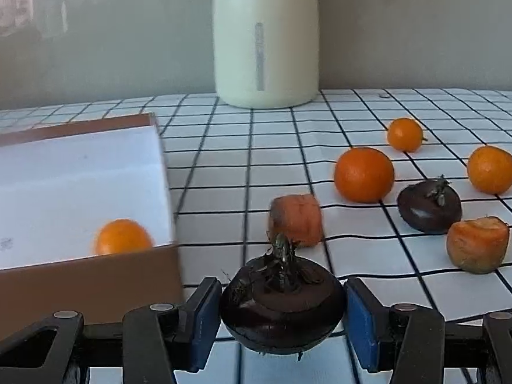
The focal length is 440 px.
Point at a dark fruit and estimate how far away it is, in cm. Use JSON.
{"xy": [282, 303], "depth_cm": 13.3}
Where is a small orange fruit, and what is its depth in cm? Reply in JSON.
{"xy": [363, 176], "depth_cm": 28.5}
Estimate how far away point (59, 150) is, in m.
0.328
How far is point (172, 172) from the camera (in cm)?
35.3
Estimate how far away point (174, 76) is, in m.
0.609
